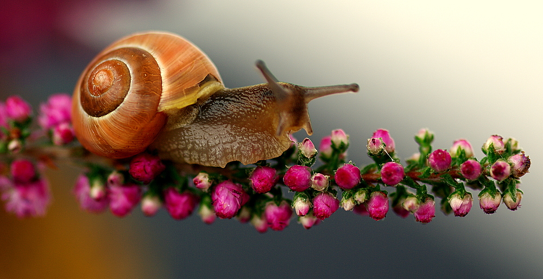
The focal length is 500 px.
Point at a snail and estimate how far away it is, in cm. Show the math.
Position in the image: (184, 106)
Edges: (74, 93), (356, 90)
Size in pixels = √((356 - 74)² + (93 - 90)²) = 282 px
True size ≈ 3.6 cm
Distance from the camera = focal length × true size / size in pixels = 500 × 3.6 / 282 = 6.4 cm
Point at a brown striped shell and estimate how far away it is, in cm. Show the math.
Position in the image: (138, 91)
Edges: (76, 135), (199, 49)
Size in pixels = √((199 - 76)² + (135 - 49)²) = 150 px
True size ≈ 1.9 cm
Distance from the camera = focal length × true size / size in pixels = 500 × 1.9 / 150 = 6.3 cm
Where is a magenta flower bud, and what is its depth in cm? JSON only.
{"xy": [228, 199], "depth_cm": 6.1}
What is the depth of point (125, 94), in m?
0.060
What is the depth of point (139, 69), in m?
0.061
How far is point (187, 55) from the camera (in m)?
0.064
